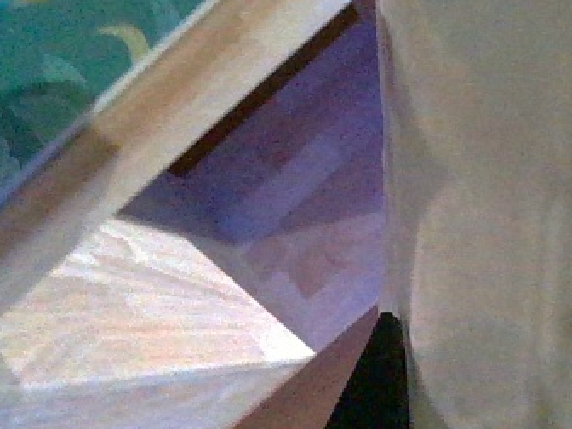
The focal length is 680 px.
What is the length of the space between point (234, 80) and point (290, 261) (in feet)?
2.064

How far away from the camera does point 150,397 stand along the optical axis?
1.691ft

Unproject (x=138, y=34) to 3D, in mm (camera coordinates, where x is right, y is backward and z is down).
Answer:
(-50, -238, -61)

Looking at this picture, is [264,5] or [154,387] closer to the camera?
[264,5]

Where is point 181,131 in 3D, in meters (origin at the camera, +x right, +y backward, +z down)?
(-0.037, -0.253, -0.030)

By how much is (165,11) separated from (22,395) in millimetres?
222

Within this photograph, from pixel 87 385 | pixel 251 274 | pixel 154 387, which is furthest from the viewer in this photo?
pixel 251 274

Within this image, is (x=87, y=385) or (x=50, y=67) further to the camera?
(x=87, y=385)

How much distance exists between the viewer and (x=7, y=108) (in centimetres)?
24.9

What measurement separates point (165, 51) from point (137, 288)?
13.63 inches

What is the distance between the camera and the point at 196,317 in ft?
2.015

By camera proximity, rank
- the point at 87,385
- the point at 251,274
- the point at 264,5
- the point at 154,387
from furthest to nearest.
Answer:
the point at 251,274 → the point at 154,387 → the point at 87,385 → the point at 264,5

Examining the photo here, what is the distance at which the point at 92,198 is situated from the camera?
25.4 centimetres

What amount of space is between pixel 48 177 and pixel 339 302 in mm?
631

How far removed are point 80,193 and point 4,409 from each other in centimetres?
16.6

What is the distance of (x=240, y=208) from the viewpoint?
2.947 feet

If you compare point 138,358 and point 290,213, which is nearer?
point 138,358

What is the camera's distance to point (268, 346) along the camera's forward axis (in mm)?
715

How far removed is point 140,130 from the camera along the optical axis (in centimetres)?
24.2

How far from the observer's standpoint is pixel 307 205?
0.877 meters

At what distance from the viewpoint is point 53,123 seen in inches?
9.54

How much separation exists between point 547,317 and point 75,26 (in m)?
0.218

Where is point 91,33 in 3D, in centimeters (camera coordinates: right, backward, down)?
(-6.7, -24.4, -6.3)
